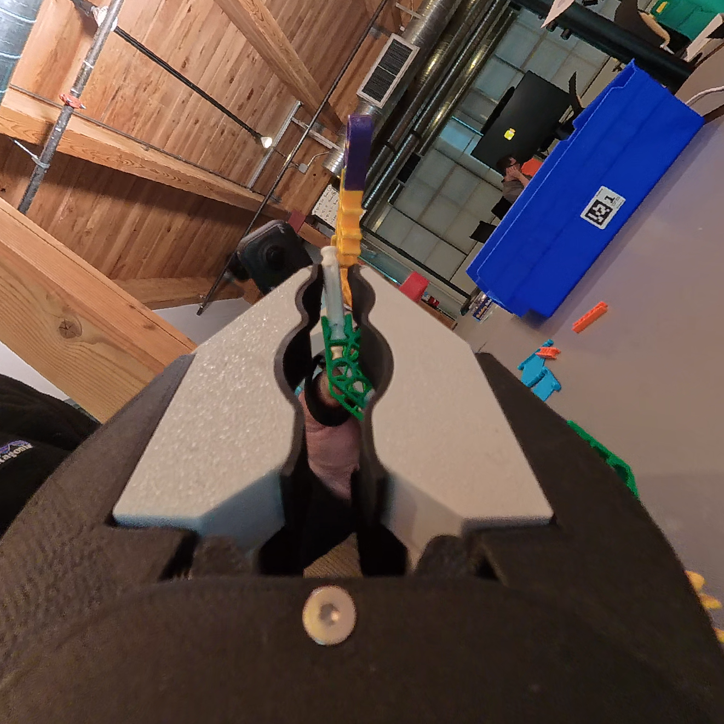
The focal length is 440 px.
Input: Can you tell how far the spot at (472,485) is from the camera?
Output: 7.2 centimeters.
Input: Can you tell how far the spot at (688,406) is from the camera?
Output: 24.3 centimeters.
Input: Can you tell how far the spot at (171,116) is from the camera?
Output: 307.0 centimeters.
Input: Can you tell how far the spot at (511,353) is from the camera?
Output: 60.4 centimeters.
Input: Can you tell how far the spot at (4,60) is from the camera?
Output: 121.2 centimeters.
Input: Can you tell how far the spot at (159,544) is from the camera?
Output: 6.2 centimeters.
